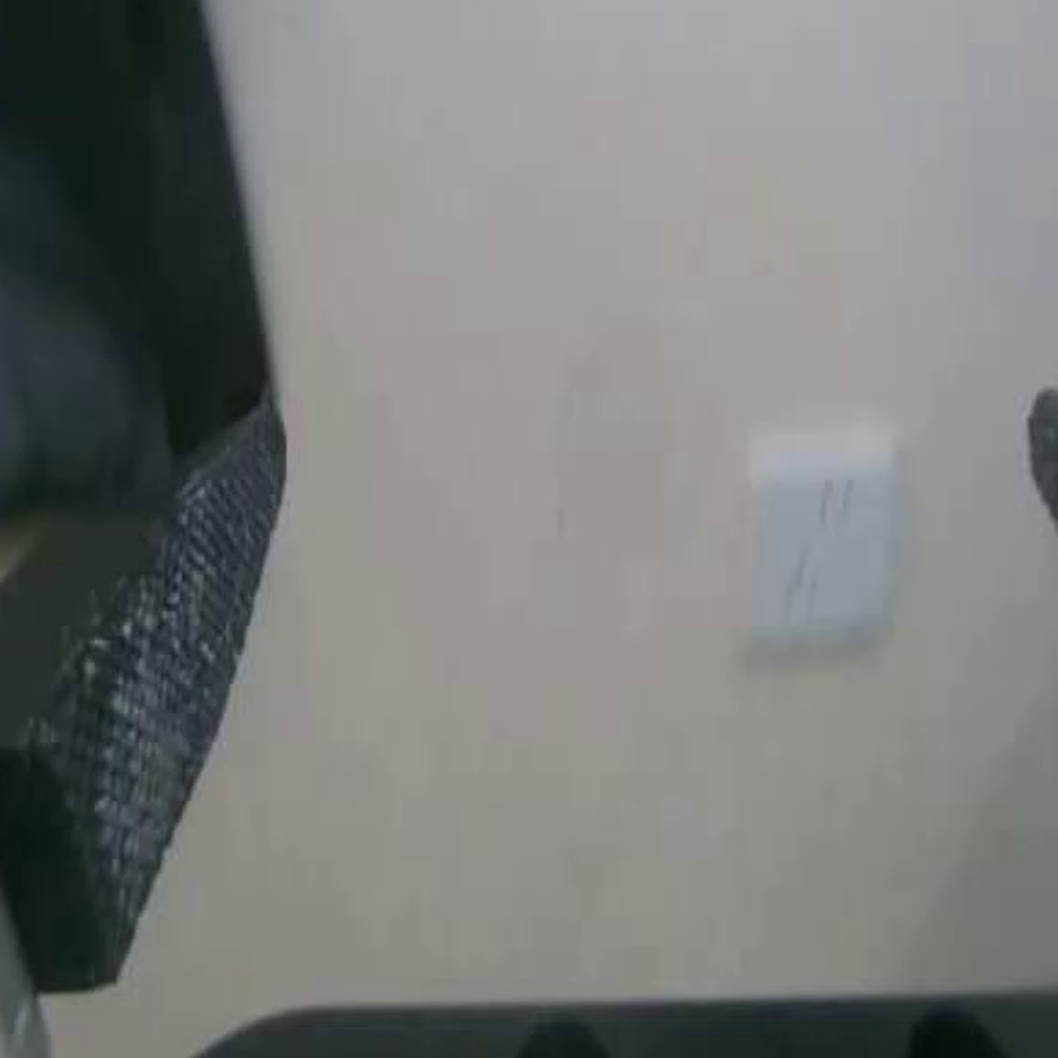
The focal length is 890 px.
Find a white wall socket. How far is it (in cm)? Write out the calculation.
Pixel: (821, 539)
Endpoints: (748, 538), (896, 538)
Size in pixels = 896 - 748 = 148 px
Real size ≈ 8.9 cm
Depth = focal length × real size / size in pixels = 890 × 8.9 / 148 = 53.5 cm
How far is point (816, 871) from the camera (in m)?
0.57
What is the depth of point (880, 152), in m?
0.45
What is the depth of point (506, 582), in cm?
48.8
